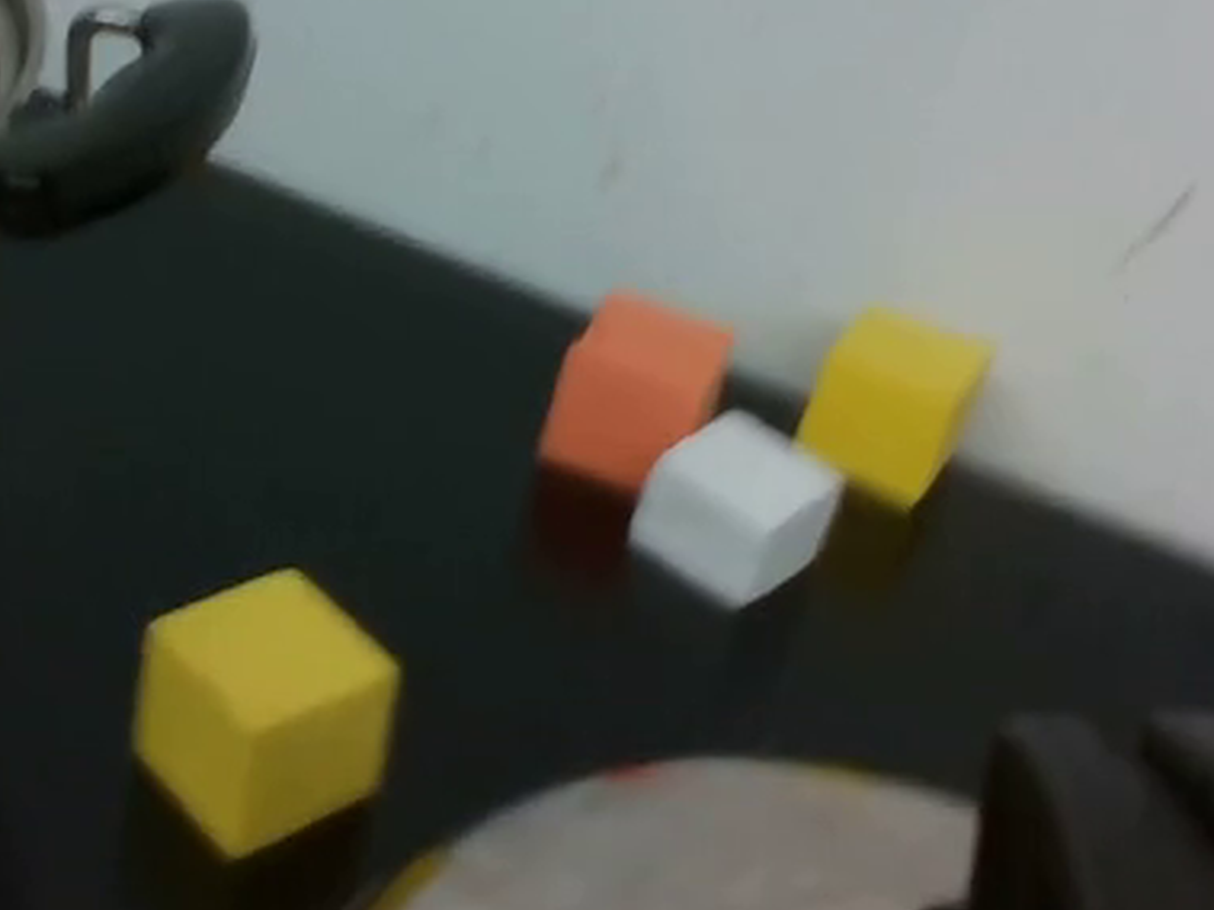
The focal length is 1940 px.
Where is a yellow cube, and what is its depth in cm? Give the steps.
Position in the image: (267, 696)
Opposite edges: (146, 765), (378, 649)
Span in pixels = √((378 - 146)² + (765 - 649)²) = 259 px
Real span ≈ 5.2 cm
Depth = focal length · real span / span in pixels = 1940 · 5.2 / 259 = 38.9 cm
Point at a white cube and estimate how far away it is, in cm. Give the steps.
Position in the image: (735, 504)
Opposite edges: (661, 458), (813, 559)
Span in pixels = √((813 - 661)² + (559 - 458)²) = 182 px
Real span ≈ 4.6 cm
Depth = focal length · real span / span in pixels = 1940 · 4.6 / 182 = 49.0 cm
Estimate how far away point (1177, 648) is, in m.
0.481
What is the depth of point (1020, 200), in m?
0.507
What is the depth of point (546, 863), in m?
0.334
